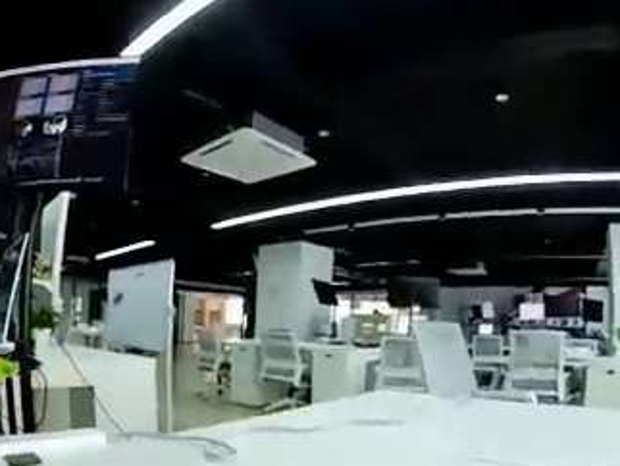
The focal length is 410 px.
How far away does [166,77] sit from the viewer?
9.337 feet

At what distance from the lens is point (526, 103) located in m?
2.88

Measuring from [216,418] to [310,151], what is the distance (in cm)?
276.9

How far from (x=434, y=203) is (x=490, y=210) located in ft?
2.34

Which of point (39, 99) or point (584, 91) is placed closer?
point (39, 99)

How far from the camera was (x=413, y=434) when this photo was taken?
0.68 metres

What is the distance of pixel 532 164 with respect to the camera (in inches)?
150.54

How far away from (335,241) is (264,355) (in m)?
1.89

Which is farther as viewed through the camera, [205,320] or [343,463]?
[205,320]

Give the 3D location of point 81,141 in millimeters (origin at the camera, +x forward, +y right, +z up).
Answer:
(853, -536, 248)

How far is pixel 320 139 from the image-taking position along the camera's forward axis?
3834mm

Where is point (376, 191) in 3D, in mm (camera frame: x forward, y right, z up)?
(4597, 748, 488)

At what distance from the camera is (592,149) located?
328.2 cm

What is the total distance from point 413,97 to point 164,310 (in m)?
2.44

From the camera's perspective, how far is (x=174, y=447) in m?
0.54

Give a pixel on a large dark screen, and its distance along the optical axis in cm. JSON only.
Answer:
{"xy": [33, 122], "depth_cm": 81.9}

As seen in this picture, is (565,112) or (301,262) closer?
(565,112)

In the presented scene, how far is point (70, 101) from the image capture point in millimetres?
848
